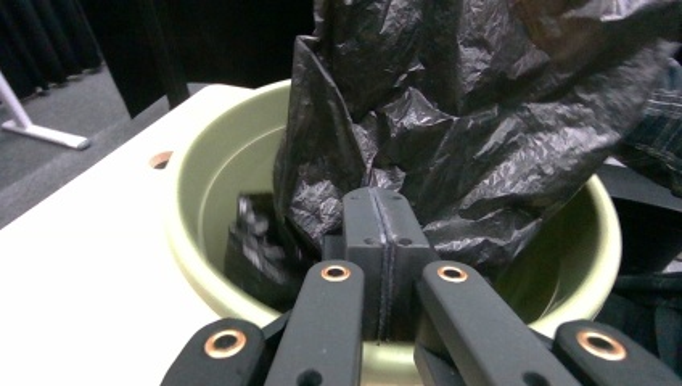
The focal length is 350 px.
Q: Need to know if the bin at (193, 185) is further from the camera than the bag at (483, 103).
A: Yes
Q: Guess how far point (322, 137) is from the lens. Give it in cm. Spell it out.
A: Sixteen centimetres
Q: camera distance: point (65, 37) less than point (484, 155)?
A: No
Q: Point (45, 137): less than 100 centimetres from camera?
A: No
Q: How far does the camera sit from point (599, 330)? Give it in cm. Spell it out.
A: Six centimetres
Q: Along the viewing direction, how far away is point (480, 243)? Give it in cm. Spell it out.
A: Fourteen centimetres
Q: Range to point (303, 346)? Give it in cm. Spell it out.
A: Five centimetres
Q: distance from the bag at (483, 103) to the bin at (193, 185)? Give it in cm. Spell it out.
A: Fifteen centimetres
